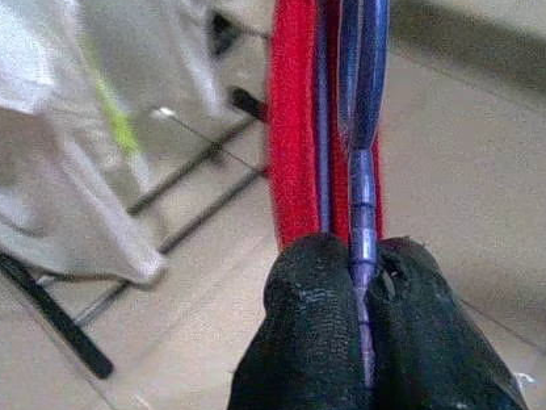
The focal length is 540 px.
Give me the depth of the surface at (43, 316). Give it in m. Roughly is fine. Roughly 0.99 meters.
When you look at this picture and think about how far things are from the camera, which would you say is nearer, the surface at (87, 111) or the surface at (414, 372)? The surface at (414, 372).
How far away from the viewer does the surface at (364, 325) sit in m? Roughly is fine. Roughly 0.07 meters.
